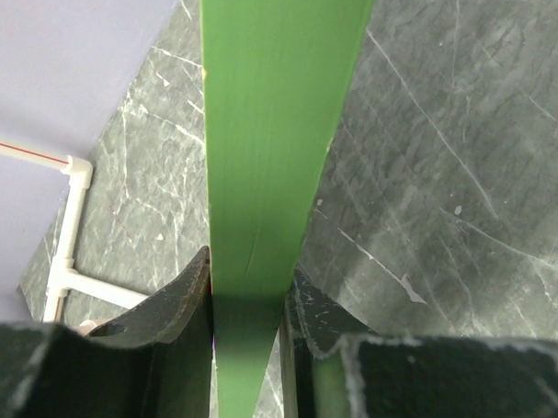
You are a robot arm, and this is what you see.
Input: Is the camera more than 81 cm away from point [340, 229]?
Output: Nope.
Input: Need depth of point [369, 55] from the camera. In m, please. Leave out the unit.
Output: 0.445
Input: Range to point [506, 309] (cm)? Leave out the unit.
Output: 32.9
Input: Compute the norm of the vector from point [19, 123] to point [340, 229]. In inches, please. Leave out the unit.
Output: 21.5
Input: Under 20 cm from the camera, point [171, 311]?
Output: Yep.
